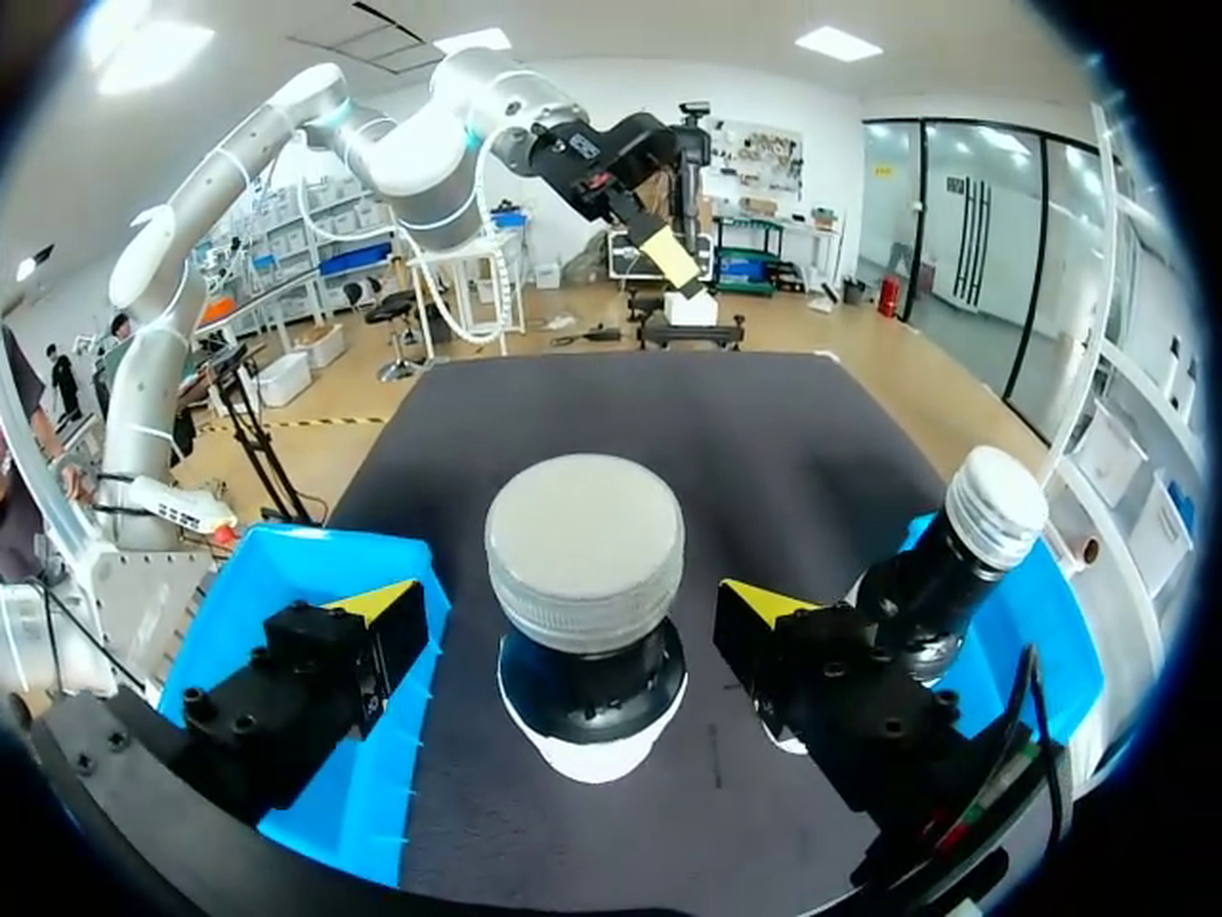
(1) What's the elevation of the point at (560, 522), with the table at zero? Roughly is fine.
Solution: Its height is 199mm.
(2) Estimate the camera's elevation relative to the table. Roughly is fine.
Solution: The camera is at 256mm.
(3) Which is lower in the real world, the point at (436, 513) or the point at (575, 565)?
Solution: The point at (436, 513) is lower.
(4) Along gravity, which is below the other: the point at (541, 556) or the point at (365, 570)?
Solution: The point at (365, 570) is lower.
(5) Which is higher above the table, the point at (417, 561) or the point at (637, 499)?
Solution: The point at (637, 499) is higher.
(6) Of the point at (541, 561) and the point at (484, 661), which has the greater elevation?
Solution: It's the point at (541, 561).
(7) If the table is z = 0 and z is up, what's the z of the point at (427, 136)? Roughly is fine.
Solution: It's 325mm up.
